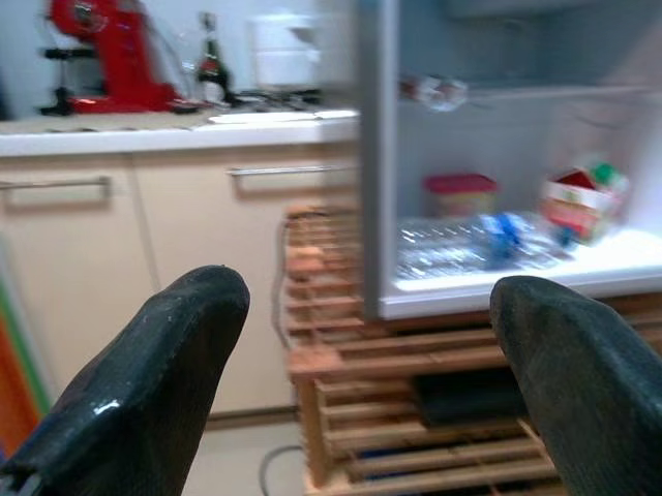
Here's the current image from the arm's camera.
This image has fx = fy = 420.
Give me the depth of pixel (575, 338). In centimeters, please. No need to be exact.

Estimated at 7cm.

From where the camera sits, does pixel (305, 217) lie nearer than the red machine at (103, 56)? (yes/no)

Yes

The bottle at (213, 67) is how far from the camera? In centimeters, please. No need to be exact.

Roughly 108cm.

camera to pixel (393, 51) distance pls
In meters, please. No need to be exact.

0.35m, roughly.

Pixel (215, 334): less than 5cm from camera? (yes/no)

No

